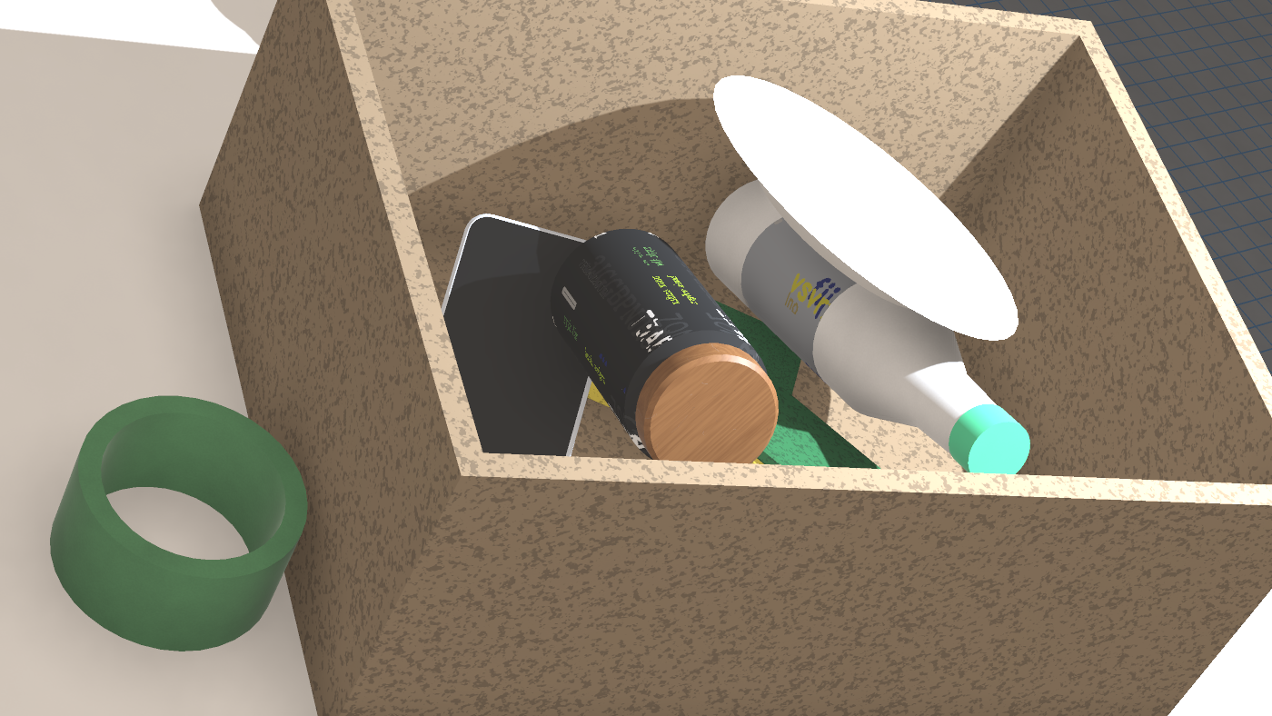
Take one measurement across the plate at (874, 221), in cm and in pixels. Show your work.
Physical span ≈ 17.0 cm
Opposite edges: (715, 88), (1011, 335)
Span in the image = √((1011 - 715)² + (335 - 88)²) = 386 px
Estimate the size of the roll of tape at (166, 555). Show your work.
Physical span ≈ 10.5 cm
Opposite edges: (133, 642), (223, 406)
Span in the image = √((223 - 133)² + (642 - 406)²) = 253 px
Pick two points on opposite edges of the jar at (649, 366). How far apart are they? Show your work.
Physical span ≈ 6.0 cm
Opposite edges: (605, 399), (723, 311)
Span in the image = √((723 - 605)² + (399 - 311)²) = 147 px
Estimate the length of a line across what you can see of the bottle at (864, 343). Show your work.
Physical span ≈ 4.7 cm
Opposite edges: (831, 387), (895, 304)
Span in the image = √((895 - 831)² + (387 - 304)²) = 105 px
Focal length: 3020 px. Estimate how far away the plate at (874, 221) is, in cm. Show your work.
Depth = focal length × physical span / span in the image = 3020 × 17.0 / 386 = 133.0 cm
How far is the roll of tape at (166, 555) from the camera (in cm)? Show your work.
Depth = focal length × physical span / span in the image = 3020 × 10.5 / 253 = 125.3 cm
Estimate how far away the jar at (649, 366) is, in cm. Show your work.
Depth = focal length × physical span / span in the image = 3020 × 6.0 / 147 = 123.3 cm
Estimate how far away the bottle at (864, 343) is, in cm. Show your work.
Depth = focal length × physical span / span in the image = 3020 × 4.7 / 105 = 135.2 cm
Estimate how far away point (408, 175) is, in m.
1.396
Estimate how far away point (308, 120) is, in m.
1.264
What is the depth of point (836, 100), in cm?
143.4
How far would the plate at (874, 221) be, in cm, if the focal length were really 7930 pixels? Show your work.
Depth = focal length × physical span / span in the image = 7930 × 17.0 / 386 = 349.2 cm
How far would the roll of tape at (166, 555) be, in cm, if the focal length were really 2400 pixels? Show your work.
Depth = focal length × physical span / span in the image = 2400 × 10.5 / 253 = 99.6 cm
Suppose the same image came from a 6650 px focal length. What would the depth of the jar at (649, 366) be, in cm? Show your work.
Depth = focal length × physical span / span in the image = 6650 × 6.0 / 147 = 271.4 cm
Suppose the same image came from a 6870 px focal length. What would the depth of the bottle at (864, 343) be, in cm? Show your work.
Depth = focal length × physical span / span in the image = 6870 × 4.7 / 105 = 307.5 cm
